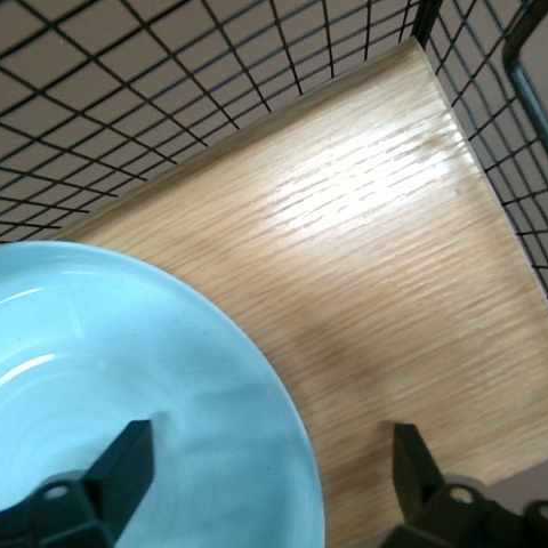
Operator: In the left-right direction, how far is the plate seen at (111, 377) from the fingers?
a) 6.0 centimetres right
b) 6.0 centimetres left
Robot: b
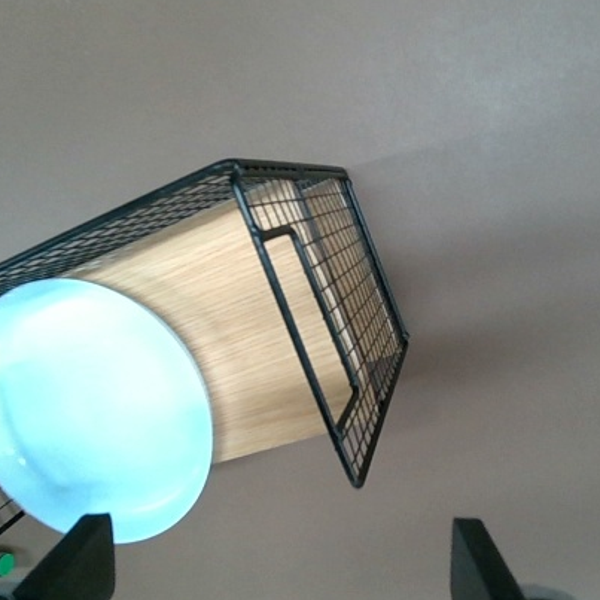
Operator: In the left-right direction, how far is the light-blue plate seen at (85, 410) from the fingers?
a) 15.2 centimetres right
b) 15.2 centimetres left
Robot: b
